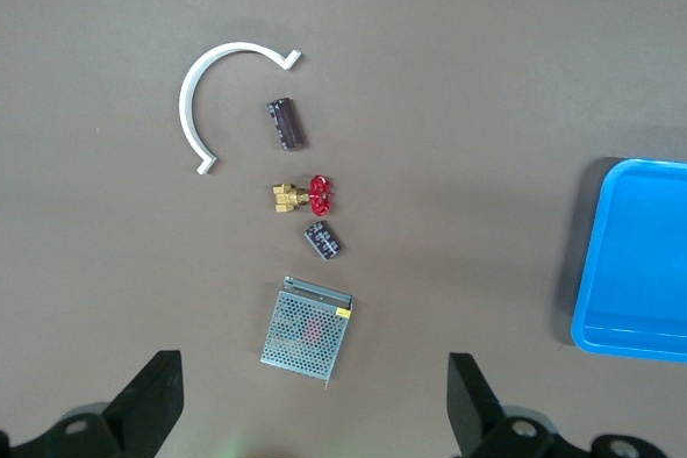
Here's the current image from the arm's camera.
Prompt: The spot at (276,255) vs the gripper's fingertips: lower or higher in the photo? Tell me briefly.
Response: In the photo, the spot at (276,255) appears higher than the gripper's fingertips.

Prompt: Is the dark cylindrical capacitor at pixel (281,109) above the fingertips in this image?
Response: Yes.

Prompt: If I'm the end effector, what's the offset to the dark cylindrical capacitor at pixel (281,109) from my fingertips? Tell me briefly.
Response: About 6.7 cm left, 14.8 cm up and 41.0 cm forward.

